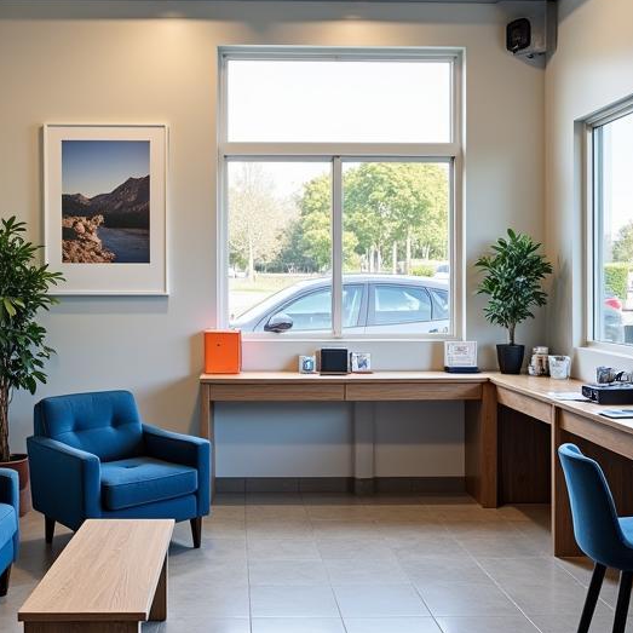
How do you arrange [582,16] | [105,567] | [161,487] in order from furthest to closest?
[582,16] > [161,487] > [105,567]

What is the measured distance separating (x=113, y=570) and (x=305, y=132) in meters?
4.30

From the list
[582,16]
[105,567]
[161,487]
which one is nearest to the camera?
[105,567]

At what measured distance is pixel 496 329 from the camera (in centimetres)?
706

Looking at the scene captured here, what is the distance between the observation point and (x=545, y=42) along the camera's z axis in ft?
22.7

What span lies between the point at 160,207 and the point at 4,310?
1.43 m

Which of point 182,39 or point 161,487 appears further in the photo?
point 182,39

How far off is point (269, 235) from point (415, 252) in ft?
3.60

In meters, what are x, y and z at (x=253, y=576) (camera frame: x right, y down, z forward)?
(-0.33, 1.34, 4.94)

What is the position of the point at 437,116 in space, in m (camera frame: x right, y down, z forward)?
(0.89, -1.48, 7.19)

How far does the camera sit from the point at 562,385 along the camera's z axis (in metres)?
6.15

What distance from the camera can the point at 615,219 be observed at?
20.6 feet

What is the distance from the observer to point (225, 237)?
705 centimetres

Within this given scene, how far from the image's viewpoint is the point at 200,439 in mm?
5626

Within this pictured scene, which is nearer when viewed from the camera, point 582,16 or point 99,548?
point 99,548

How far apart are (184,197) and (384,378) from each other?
1.90 meters

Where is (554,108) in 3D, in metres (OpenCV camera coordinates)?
(1.68, -1.48, 6.93)

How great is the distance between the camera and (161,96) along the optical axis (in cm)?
677

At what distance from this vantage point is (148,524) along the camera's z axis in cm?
425

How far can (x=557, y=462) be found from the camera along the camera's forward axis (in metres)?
5.58

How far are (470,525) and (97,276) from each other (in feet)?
9.97

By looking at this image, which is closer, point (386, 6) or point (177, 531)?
point (177, 531)

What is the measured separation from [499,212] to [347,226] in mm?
1104
